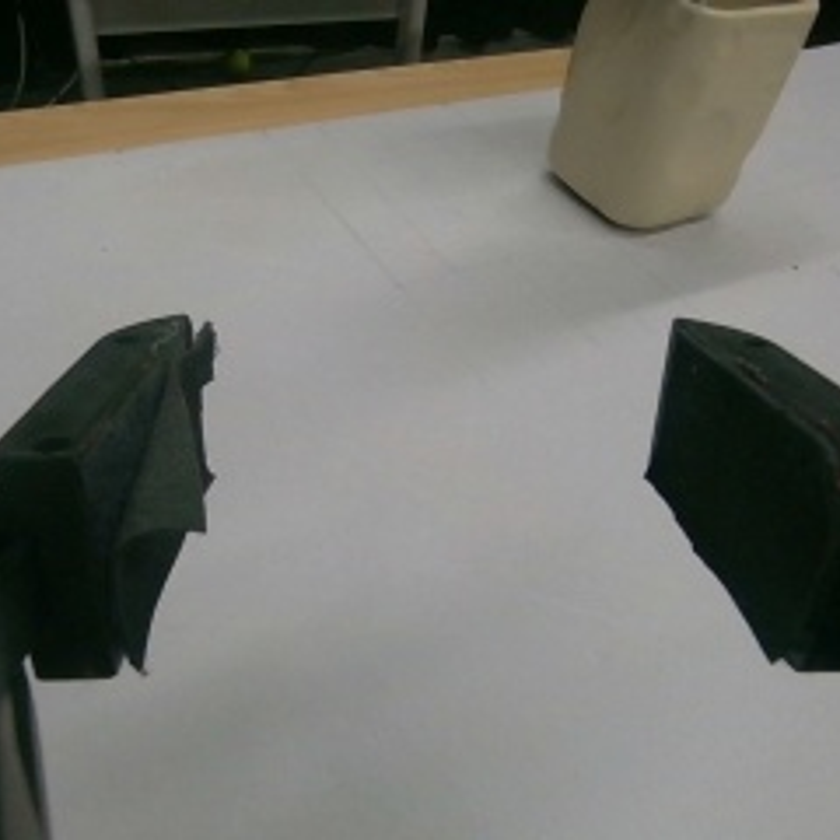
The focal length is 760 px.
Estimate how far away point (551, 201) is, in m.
0.403
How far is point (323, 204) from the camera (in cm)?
37.6
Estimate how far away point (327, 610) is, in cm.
22.3
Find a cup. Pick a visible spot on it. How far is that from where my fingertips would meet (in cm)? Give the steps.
Where the fingertips would meet: pixel (426, 387), depth ≈ 10.8 cm
Cup: pixel (673, 106), depth ≈ 33.5 cm
Forward = object depth - fingertip depth = 33.5 - 10.8 = 22.7 cm
Right of the fingertips ≈ 12.0 cm
Down from the fingertips ≈ -13.5 cm
Straight-line distance = sqrt(forward^2 + right^2 + down^2) = sqrt(22.7^2 + 12.0^2 + (-13.5)^2) = 29.0 cm
